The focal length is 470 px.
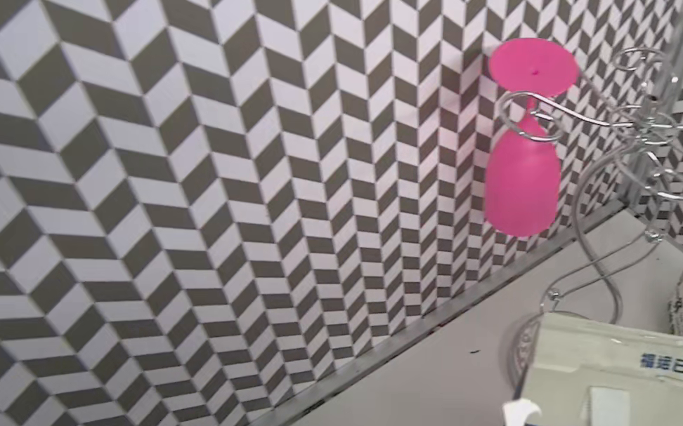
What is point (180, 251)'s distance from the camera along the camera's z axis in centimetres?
41.3

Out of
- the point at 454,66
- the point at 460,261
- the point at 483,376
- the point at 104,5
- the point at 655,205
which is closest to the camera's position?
the point at 104,5

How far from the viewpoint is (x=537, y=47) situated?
1.262 ft

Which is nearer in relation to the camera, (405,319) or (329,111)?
(329,111)

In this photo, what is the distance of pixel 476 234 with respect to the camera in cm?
59.4

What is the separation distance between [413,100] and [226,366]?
294 millimetres

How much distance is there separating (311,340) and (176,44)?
30.5 centimetres

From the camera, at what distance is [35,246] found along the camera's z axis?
1.205 ft

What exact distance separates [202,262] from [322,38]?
0.189 m

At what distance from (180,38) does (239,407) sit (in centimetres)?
34.8

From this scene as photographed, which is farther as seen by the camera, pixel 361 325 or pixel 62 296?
pixel 361 325

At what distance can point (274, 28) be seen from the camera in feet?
1.162

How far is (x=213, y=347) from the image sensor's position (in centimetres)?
47.9

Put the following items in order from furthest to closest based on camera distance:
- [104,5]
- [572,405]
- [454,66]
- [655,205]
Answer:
[655,205]
[454,66]
[104,5]
[572,405]

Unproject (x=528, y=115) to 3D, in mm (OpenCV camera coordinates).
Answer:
(167, -85, 407)

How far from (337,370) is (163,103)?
0.344 meters

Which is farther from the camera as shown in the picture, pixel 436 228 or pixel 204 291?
pixel 436 228

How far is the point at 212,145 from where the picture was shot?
14.95 inches

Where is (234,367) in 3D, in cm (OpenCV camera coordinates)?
(-9.6, 14.2, 50.3)

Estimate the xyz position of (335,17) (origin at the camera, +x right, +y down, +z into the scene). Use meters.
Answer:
(0.001, -0.129, 0.367)

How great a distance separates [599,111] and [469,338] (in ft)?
1.131

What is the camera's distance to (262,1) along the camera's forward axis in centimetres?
34.2

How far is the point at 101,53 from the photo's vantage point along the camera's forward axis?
326 millimetres
